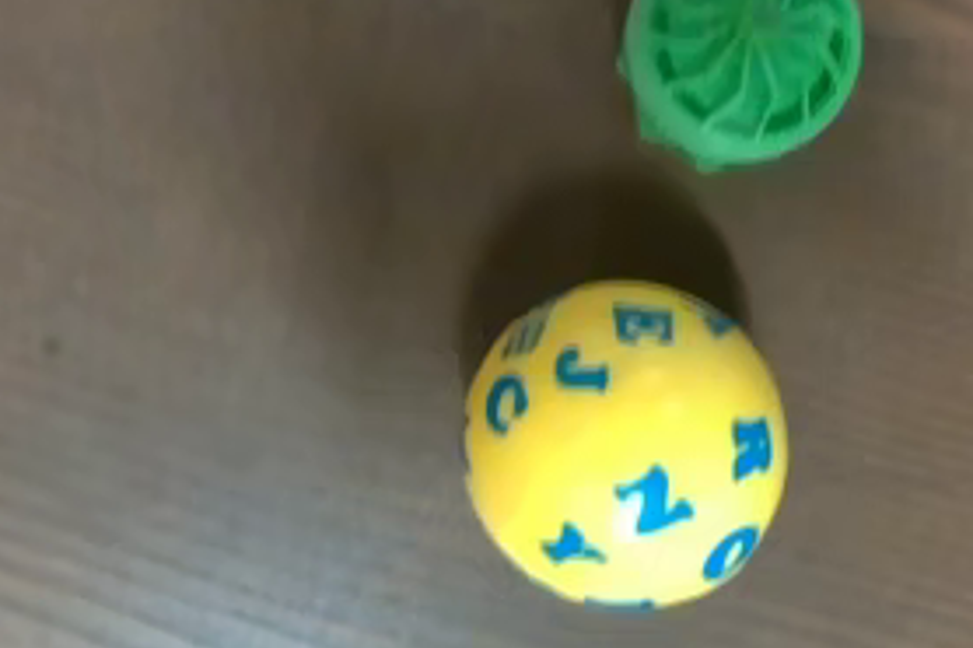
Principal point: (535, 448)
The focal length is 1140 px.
[request] Relative to the camera, where is the small round green plastic toy? Axes are x right, y down, z forward; units are inches.
[reply] 1.7, -3.4, 9.5
[request] Roughly where is the ball relative to the camera, in inches? Use x right, y down, z forward for the axes and give x, y, z.
[reply] 0.6, -0.2, 8.0
